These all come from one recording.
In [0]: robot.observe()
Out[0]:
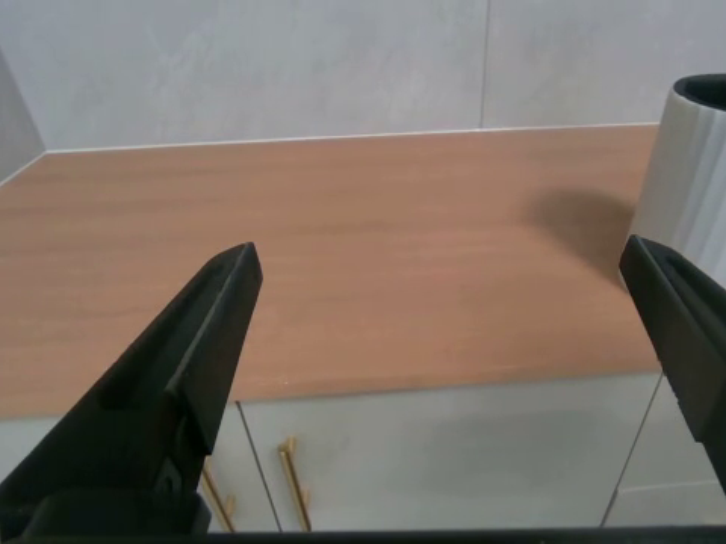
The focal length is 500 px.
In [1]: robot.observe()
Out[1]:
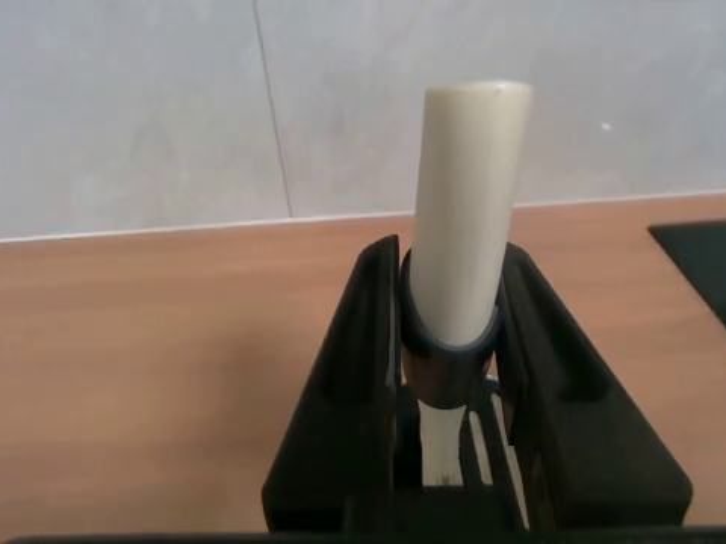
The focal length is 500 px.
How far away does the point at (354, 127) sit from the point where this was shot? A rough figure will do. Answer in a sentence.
The estimated depth of the point at (354, 127) from the camera is 62 cm.
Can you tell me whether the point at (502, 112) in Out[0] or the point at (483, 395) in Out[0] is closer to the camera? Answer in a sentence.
From the camera's viewpoint, the closer of the point at (502, 112) in Out[0] and the point at (483, 395) in Out[0] is the point at (483, 395) in Out[0].
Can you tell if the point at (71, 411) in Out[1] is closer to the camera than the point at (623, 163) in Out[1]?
Yes.
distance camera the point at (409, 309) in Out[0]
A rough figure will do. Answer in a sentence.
Relative to the camera, the point at (409, 309) in Out[0] sits at a depth of 48 cm.
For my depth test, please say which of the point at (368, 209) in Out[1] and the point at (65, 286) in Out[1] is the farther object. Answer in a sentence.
Seen from the camera, of the point at (368, 209) in Out[1] and the point at (65, 286) in Out[1] the further one is the point at (368, 209) in Out[1].
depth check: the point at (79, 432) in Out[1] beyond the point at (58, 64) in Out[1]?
No.
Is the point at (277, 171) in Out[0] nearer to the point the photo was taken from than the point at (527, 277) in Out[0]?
No.
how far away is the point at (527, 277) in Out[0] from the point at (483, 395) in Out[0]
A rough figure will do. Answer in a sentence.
The 3D distance between the point at (483, 395) in Out[0] and the point at (527, 277) in Out[0] comes to 15 cm.
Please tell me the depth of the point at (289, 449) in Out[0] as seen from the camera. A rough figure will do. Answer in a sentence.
In camera coordinates, the point at (289, 449) in Out[0] has a depth of 46 cm.
